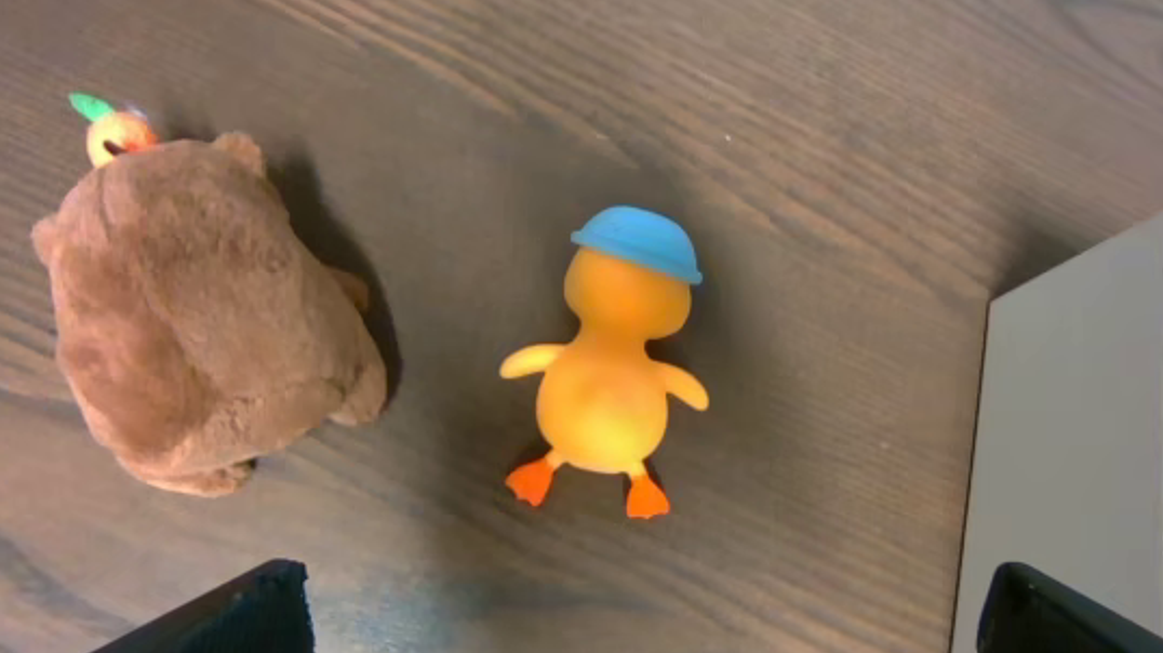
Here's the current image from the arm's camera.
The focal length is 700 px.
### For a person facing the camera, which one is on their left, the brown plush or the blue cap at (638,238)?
the blue cap

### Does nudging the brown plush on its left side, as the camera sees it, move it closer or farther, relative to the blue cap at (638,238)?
closer

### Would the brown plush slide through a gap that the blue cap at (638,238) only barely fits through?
no

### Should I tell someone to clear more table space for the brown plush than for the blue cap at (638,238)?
yes

